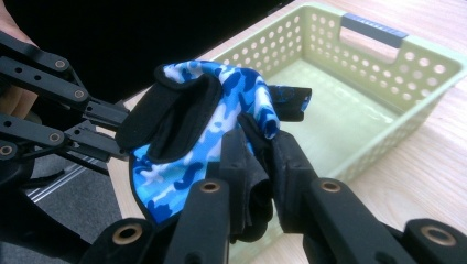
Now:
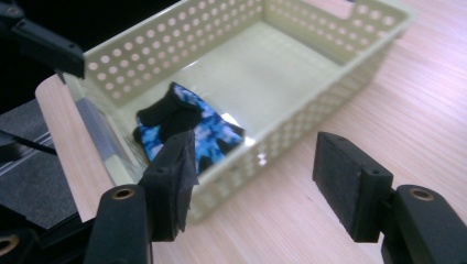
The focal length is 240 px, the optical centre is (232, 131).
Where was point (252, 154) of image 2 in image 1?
hidden
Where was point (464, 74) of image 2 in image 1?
out of view
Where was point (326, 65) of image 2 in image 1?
[370, 106]
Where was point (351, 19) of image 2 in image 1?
[397, 64]
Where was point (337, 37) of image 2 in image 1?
[382, 80]
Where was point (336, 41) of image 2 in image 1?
[381, 83]
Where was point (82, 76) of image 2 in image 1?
moved
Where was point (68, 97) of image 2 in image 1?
hidden
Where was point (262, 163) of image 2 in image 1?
hidden
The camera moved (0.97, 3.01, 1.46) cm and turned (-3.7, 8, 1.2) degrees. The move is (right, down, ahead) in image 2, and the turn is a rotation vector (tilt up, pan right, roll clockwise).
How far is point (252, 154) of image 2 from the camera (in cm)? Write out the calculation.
Match in image 1: hidden, so can't triangulate
Estimated depth ≈ 19.7 cm
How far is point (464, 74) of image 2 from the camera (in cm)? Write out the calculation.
Match in image 1: out of view, so can't triangulate
Estimated depth ≈ 27.0 cm
